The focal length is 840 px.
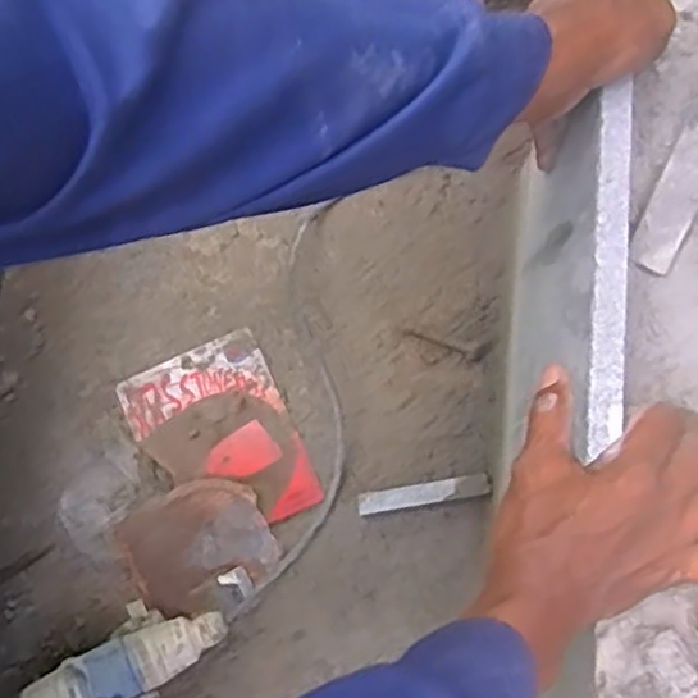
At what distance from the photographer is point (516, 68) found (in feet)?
1.297

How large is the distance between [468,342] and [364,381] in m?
0.109

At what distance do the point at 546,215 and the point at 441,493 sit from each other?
1.020 feet

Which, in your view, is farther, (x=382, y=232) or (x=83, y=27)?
(x=382, y=232)

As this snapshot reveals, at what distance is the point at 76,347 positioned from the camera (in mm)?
817

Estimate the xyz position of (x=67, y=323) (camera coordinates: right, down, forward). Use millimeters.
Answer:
(-279, -25, 825)

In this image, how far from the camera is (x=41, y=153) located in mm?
240

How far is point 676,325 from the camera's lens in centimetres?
49.0

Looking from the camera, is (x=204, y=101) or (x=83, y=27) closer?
(x=83, y=27)

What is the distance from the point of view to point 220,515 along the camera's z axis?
0.755 meters

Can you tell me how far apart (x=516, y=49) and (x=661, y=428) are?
200mm

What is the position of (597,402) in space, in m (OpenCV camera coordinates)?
(0.127, 0.027, 0.432)

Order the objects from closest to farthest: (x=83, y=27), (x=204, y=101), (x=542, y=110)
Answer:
(x=83, y=27) → (x=204, y=101) → (x=542, y=110)

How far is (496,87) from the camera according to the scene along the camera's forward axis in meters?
0.382

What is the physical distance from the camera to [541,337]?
51.1 cm

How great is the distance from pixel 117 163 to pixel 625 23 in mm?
305

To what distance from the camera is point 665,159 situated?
0.510 meters

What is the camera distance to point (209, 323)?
828 mm

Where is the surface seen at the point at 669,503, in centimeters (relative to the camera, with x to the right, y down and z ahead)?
(16.1, 7.8, 42.5)

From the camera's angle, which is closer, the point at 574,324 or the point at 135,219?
the point at 135,219

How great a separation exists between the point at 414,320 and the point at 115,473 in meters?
0.323

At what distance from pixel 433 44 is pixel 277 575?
54.5 centimetres

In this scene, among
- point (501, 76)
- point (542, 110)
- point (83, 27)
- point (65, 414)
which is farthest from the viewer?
point (65, 414)
